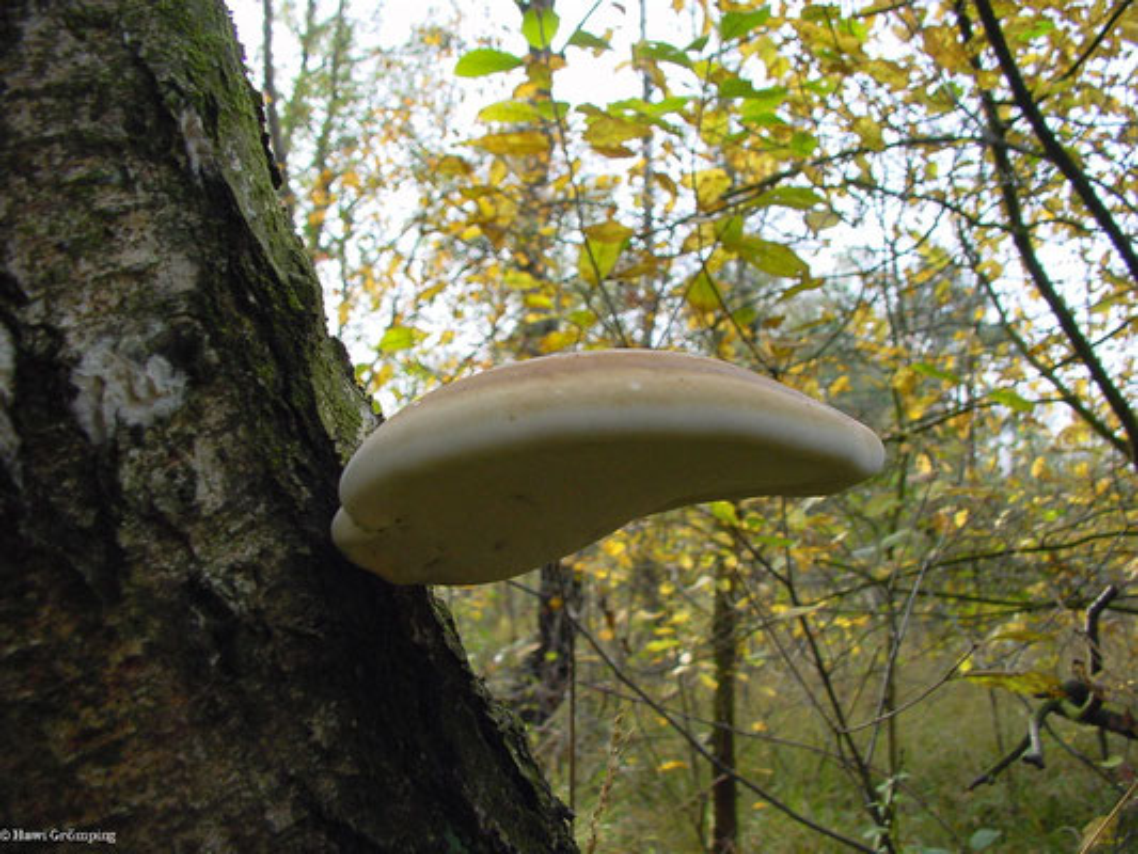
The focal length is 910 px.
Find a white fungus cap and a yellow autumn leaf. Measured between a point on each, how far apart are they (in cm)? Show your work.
White fungus cap: at (577, 462), depth ≈ 27.9 cm
Yellow autumn leaf: at (513, 141), depth ≈ 57.7 cm
Gap in the image plane ≈ 19.5 cm
Depth gap = 57.7 - 27.9 = 29.8 cm
Distance = √(gap in the image plane² + depth gap²) = √(19.5² + 29.8²) = 35.6 cm
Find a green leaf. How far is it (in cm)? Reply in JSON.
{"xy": [524, 112], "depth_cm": 54.3}
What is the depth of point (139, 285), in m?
0.317
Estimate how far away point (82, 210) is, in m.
0.316
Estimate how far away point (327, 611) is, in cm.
32.3
